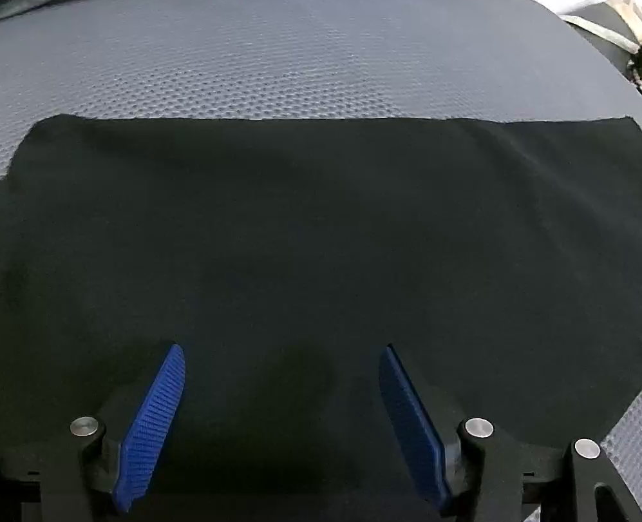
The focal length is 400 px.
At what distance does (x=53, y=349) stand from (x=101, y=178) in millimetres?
79

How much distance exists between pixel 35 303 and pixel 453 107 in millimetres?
263

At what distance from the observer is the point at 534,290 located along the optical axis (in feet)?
0.580

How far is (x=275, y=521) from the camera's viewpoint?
0.104 meters

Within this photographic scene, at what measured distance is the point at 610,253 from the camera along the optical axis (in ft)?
0.671

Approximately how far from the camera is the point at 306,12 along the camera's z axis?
11.05 inches

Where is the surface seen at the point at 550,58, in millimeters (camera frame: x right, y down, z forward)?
(267, -221, 350)

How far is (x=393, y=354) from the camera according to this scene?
0.105m

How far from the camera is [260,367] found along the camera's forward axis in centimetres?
13.4

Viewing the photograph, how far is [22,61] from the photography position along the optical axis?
0.201 m

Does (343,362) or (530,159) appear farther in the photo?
(530,159)

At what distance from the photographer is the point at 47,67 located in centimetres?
20.1

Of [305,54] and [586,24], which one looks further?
[586,24]

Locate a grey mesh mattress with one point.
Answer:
[252,60]

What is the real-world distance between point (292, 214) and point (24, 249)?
0.388ft

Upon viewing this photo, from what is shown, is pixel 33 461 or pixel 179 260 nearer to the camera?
pixel 33 461

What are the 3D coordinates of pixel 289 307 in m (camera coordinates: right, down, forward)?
(-0.012, 0.018, 0.148)

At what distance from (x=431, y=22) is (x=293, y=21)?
14.3 cm
